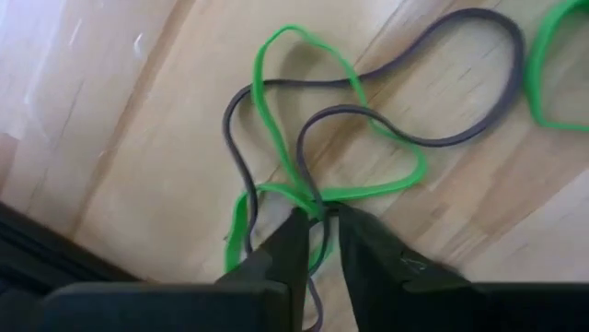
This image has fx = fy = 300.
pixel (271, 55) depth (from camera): 9.7 cm
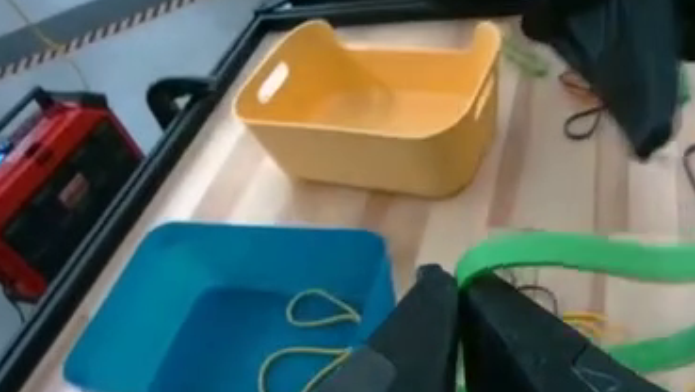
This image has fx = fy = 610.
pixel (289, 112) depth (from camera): 56.4 cm
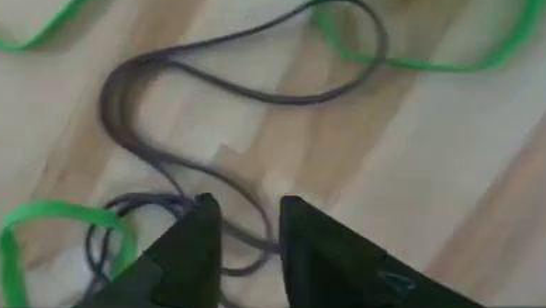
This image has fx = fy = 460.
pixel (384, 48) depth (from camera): 14.1 cm
